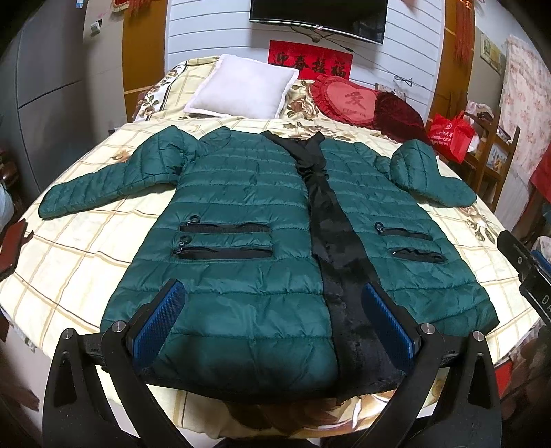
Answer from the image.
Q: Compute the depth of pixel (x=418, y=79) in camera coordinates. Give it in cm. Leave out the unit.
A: 90.3
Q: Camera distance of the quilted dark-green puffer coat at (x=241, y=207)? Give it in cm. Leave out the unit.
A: 28.4
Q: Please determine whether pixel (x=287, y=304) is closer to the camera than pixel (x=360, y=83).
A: Yes
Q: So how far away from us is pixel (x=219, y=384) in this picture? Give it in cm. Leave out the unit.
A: 11.7
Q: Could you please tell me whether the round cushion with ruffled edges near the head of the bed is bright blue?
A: No, the round ruffled cushions there are red and dark red.
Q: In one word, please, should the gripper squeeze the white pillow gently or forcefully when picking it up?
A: Gently
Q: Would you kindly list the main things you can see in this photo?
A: Coat, bed, pillows, television, bag, chair, curtain.
